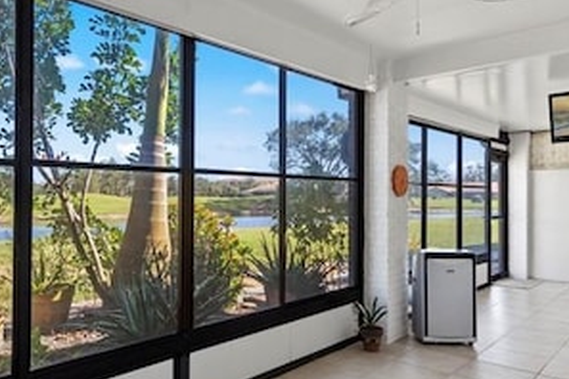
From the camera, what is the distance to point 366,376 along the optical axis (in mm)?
4159

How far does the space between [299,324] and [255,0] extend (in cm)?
276

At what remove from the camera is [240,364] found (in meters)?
3.74

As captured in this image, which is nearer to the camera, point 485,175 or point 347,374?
point 347,374

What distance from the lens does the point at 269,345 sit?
4.02 metres

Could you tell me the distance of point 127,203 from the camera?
3.07m

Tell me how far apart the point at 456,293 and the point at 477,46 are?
8.10 ft

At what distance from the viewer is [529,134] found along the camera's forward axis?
30.5 feet

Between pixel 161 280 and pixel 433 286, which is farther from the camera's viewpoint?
pixel 433 286

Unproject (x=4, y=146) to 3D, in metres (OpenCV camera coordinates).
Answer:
(-1.49, -0.23, 2.42)

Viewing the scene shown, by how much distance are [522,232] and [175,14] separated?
26.6 feet

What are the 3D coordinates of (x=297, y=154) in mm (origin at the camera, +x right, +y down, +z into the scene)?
(96, -331, 4568)

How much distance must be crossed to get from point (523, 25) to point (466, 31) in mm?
442

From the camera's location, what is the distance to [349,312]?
16.5ft

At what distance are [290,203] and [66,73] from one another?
2.34 meters

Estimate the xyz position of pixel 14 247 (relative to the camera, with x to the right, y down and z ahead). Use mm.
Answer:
(-1458, 314, 2444)

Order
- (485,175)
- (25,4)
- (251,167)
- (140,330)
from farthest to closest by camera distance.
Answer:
(485,175) > (251,167) > (140,330) > (25,4)

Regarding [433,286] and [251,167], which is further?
[433,286]

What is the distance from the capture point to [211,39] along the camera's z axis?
348 cm

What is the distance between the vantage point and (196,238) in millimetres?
3562

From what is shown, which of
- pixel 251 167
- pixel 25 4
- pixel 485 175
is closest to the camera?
pixel 25 4

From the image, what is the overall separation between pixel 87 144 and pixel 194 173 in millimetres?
870

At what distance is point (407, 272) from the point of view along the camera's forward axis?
5.61m
